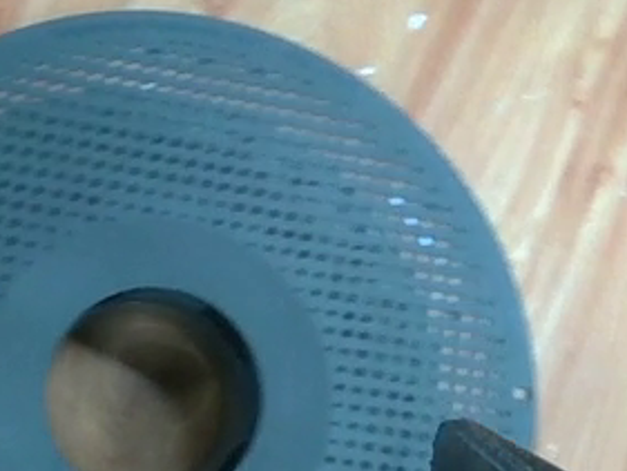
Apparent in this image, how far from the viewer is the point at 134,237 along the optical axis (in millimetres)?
240

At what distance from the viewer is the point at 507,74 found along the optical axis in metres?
0.352

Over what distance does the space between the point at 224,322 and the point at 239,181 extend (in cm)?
3.6

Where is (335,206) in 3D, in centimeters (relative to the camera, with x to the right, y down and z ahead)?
(0.5, -0.7, 25.6)

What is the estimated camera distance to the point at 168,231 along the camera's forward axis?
0.243 m

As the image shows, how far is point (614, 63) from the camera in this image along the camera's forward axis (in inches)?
14.36

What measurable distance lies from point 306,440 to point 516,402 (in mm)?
57

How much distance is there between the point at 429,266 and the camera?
0.853ft

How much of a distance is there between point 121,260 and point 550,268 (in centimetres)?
16.5

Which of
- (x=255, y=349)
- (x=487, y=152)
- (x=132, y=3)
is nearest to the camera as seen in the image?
(x=255, y=349)

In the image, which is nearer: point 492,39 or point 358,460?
point 358,460

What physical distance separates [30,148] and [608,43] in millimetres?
220

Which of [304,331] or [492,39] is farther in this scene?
[492,39]

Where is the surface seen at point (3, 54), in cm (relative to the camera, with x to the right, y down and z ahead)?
(-7.9, -4.6, 24.0)

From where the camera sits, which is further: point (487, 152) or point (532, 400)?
point (487, 152)

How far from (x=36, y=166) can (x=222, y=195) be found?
48 millimetres

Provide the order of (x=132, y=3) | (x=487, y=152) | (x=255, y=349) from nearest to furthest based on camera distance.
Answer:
(x=255, y=349) → (x=132, y=3) → (x=487, y=152)

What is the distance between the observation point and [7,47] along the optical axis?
0.788ft

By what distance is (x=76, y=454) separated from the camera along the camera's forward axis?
0.288 meters

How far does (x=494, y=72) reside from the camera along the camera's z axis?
0.351m

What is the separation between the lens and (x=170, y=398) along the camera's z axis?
0.982 ft

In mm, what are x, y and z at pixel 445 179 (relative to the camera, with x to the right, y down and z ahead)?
(33, -14, 266)
